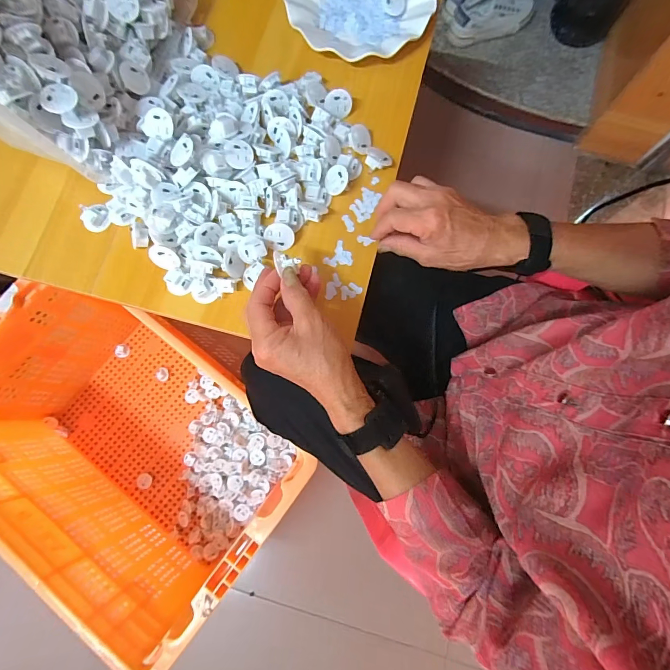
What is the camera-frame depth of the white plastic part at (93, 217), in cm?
41.4
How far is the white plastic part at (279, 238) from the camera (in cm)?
41.2
